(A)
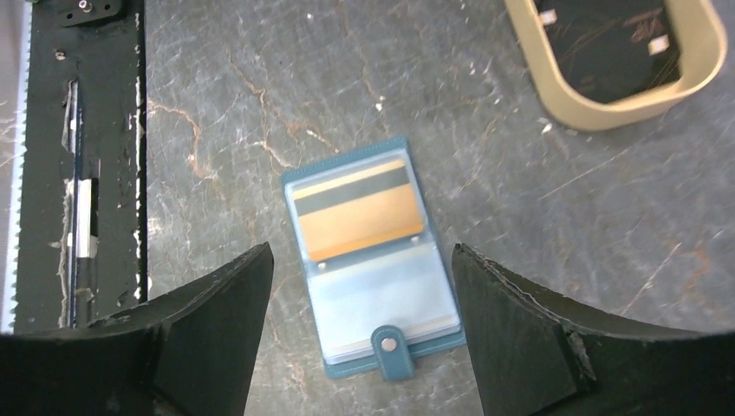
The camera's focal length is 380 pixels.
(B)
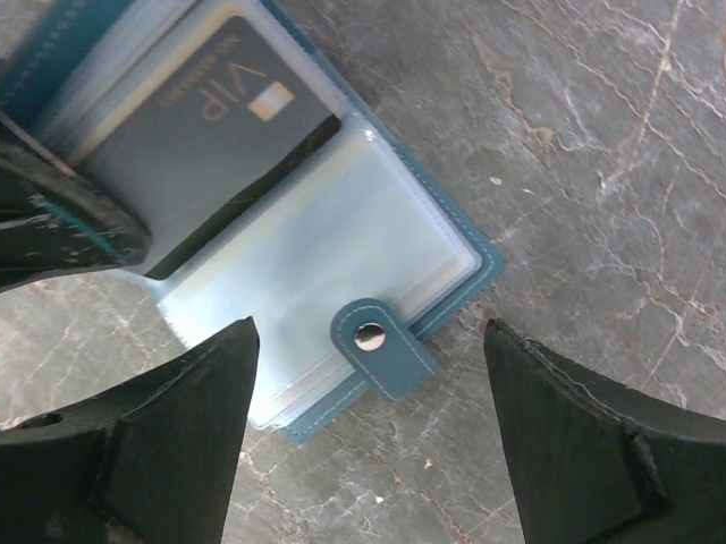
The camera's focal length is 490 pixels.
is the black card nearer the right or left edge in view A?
Right
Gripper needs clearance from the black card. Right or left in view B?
Right
